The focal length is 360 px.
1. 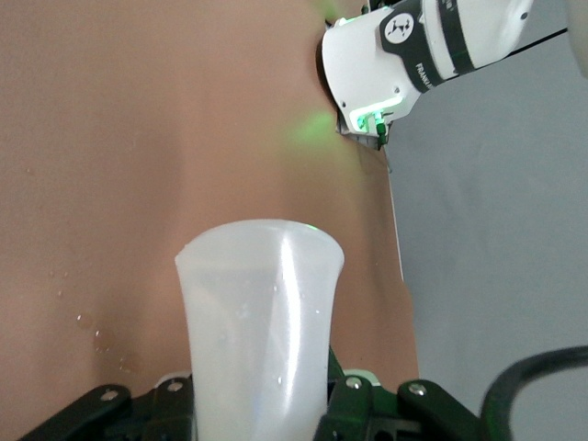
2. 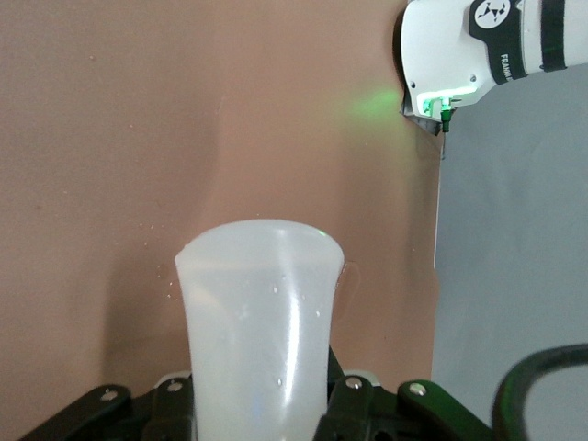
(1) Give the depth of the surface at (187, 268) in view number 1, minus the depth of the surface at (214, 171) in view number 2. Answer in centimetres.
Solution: -13.7 cm
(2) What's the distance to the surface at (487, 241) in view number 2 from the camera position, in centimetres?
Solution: 114.1 cm
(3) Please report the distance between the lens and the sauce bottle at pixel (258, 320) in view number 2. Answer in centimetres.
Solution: 11.4 cm
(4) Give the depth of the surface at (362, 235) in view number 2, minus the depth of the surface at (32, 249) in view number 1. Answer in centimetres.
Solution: 24.9 cm
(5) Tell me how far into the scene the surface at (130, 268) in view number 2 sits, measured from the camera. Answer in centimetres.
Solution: 22.2 cm
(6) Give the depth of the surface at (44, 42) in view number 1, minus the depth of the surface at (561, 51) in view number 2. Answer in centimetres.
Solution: -18.4 cm
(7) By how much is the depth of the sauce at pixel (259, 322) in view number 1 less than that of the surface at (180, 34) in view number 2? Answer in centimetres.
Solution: 12.3 cm
